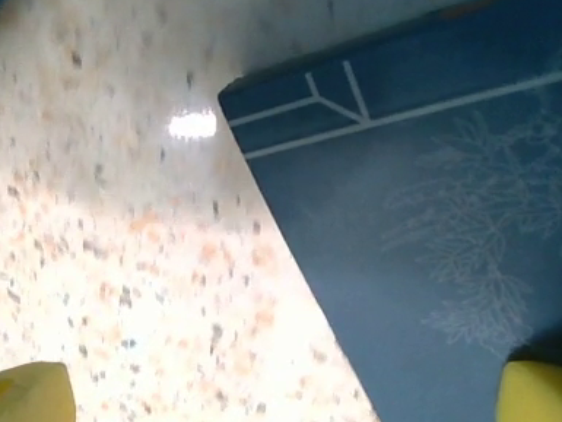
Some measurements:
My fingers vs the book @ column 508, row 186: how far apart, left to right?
right by 2.9 centimetres
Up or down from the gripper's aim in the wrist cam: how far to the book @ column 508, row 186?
up by 3.8 centimetres
